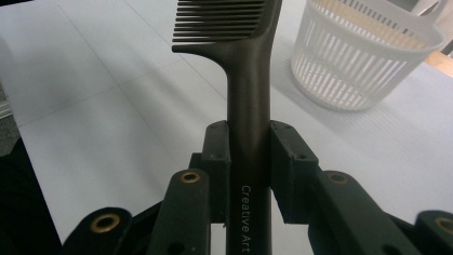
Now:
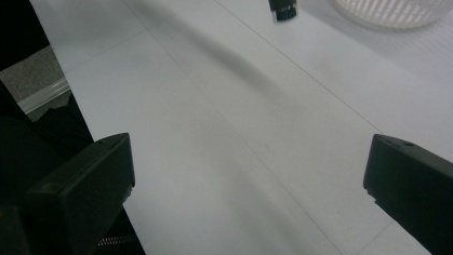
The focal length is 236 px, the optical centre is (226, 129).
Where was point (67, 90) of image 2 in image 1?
[4, 117]
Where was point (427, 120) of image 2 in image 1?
[371, 195]
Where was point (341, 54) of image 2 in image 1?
[301, 128]
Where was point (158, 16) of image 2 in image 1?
[131, 73]
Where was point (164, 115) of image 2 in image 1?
[133, 182]
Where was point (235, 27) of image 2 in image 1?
[207, 93]
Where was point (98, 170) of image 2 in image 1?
on the gripper
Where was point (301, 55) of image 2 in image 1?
hidden
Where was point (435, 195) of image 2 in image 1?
on the gripper
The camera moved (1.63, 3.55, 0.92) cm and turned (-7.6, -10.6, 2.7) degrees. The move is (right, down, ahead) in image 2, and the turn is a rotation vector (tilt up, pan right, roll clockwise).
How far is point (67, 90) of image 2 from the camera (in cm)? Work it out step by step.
In image 1: (4, 117)
Lens distortion: small
With the camera's turn undone = (4, 117) rotated by (7.6, 10.6, -2.7) degrees = (72, 97)
Parallax in y = 97 - 90 = 7 px, too small to triangulate
Estimated depth ≈ 111.0 cm
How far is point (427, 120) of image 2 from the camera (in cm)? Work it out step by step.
In image 1: (371, 195)
Lens distortion: small
With the camera's turn undone = (371, 195) rotated by (7.6, 10.6, -2.7) degrees = (437, 161)
Parallax in y = 161 - 120 = 41 px
Pixels from centre = 161 - 129 = 32 px
Depth = (focal length · move down - pixels from centre · move ahead) / parallax = (236 · 3.55 - 32 · 0.92) / 41 = (837.8 - 29.44) / 41 = 808.36 / 41 = 19.7 cm
